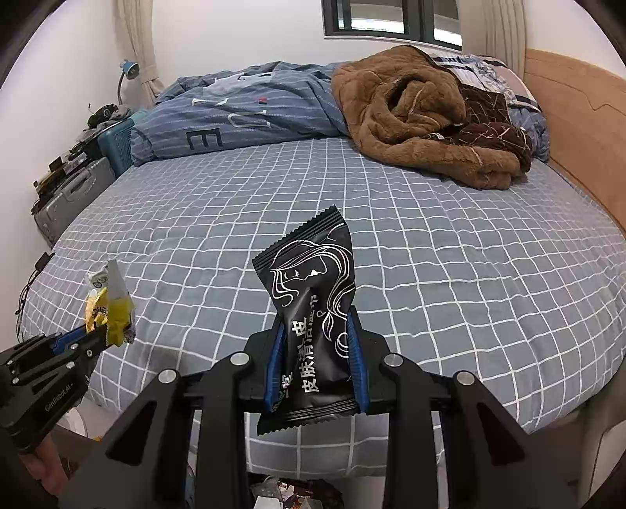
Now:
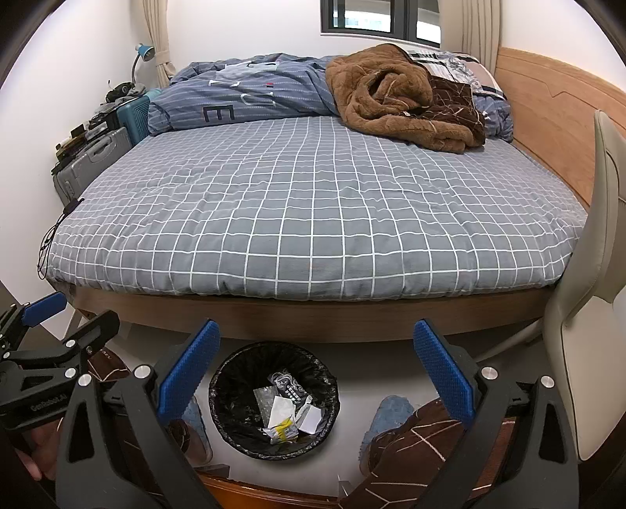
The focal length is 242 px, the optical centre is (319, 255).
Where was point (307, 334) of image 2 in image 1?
hidden
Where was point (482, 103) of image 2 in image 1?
[518, 117]
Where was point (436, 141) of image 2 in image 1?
[480, 176]
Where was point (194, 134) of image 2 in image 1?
[177, 166]
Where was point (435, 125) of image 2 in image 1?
[479, 153]
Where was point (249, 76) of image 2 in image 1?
[240, 91]
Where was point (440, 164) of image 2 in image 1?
[491, 215]
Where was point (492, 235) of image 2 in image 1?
[563, 353]
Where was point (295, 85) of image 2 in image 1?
[294, 100]
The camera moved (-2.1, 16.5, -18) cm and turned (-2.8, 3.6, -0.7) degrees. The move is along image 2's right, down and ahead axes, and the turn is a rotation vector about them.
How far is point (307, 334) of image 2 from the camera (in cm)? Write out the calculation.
In image 1: hidden, so can't triangulate
Depth ≈ 50.0 cm
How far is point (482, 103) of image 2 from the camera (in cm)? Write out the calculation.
In image 1: (518, 117)
Lens distortion: too large to triangulate
Depth ≈ 81.8 cm
